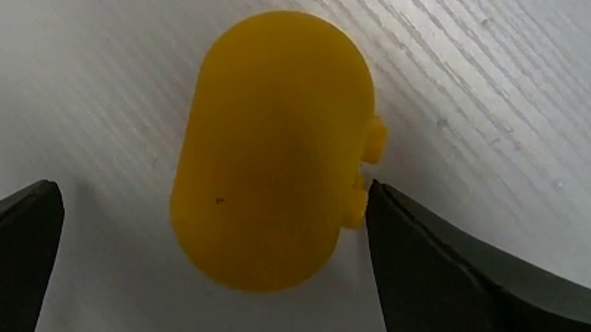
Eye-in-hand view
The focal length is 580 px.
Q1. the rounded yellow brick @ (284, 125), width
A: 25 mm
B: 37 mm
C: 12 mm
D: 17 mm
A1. B

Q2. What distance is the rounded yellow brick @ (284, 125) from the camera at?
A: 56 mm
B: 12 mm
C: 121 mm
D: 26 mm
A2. C

